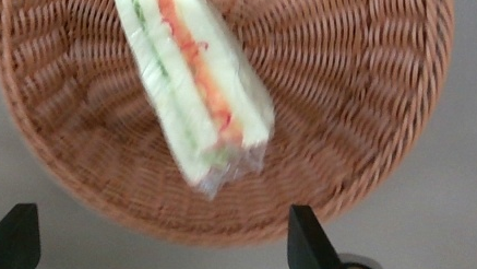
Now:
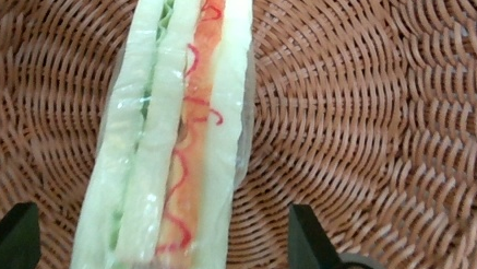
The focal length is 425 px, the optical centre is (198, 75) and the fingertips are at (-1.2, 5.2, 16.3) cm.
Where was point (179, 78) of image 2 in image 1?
[170, 40]
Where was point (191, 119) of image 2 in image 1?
[191, 57]
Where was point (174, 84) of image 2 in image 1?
[170, 47]
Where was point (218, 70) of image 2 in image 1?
[186, 19]
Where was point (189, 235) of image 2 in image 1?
[228, 114]
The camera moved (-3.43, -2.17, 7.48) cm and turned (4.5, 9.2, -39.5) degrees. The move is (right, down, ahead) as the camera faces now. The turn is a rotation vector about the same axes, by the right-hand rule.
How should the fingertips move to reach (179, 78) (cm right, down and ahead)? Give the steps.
Same point in image 1: (170, 40)
Lens distortion: small
With the camera's turn undone = (170, 40) rotated by (-4.5, -9.2, 39.5) degrees = (124, 38)
Disparity in x = 124 - 179 = -55 px
Pixels from centre = 124 - 198 = -74 px
Depth = (focal length * move right - pixels from centre * move ahead) / disparity = (425 * (-3.43) - (-74) * 7.48) / (-55) = (-1457.75 - (-553.52)) / (-55) = -904.23 / (-55) = 16.4 cm
Right of the camera = (x - centre x) * depth / focal length = (179 - 198) * 16.4 / 425 = -0.7 cm
Down from the camera = (y - centre y) * depth / focal length = (78 - 75) * 16.4 / 425 = 0.1 cm
From the fingertips = (right, down, depth) - fingertips = (-0.7, 0.1, 16.4) - (-1.2, 5.2, 16.3) = (0.5, -5.1, 0.1) cm
Is that point where the fingertips would close? no
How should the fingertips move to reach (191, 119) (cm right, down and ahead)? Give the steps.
Same point in image 1: (191, 57)
Lens distortion: small
With the camera's turn undone = (191, 57) rotated by (-4.5, -9.2, 39.5) degrees = (129, 65)
Disparity in x = 129 - 191 = -62 px
Pixels from centre = 129 - 198 = -69 px
Depth = (focal length * move right - pixels from centre * move ahead) / disparity = (425 * (-3.43) - (-69) * 7.48) / (-62) = (-1457.75 - (-516.12)) / (-62) = -941.63 / (-62) = 15.2 cm
Right of the camera = (x - centre x) * depth / focal length = (191 - 198) * 15.2 / 425 = -0.3 cm
Down from the camera = (y - centre y) * depth / focal length = (119 - 75) * 15.2 / 425 = 1.6 cm
From the fingertips = (right, down, depth) - fingertips = (-0.3, 1.6, 15.2) - (-1.2, 5.2, 16.3) = (0.9, -3.6, -1.1) cm
Is that point where the fingertips would close? no
